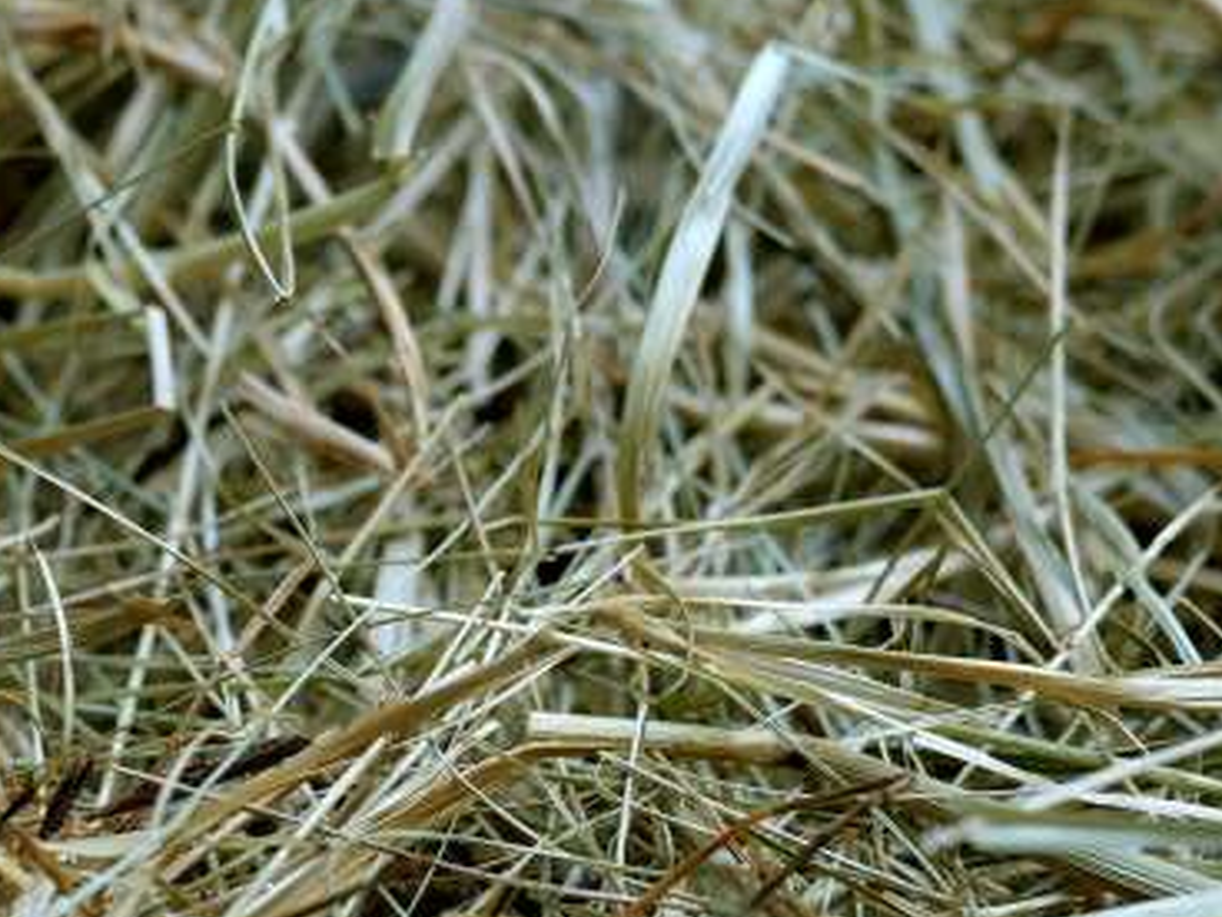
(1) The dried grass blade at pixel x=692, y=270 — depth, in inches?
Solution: 10.3in
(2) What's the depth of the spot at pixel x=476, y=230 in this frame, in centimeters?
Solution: 29.9cm
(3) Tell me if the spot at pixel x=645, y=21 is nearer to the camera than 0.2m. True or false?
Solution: False
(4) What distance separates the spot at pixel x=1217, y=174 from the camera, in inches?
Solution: 12.3in
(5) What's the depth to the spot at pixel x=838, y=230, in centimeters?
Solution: 30.6cm
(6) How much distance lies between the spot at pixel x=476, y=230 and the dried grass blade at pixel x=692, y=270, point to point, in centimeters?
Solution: 4.2cm
